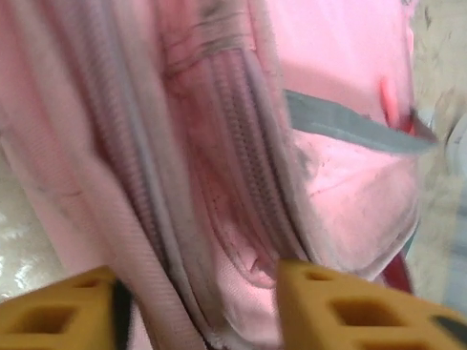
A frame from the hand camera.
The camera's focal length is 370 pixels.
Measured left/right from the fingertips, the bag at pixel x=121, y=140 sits 1.5 cm to the left.
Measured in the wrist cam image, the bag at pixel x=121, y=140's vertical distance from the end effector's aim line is 4.0 cm up.
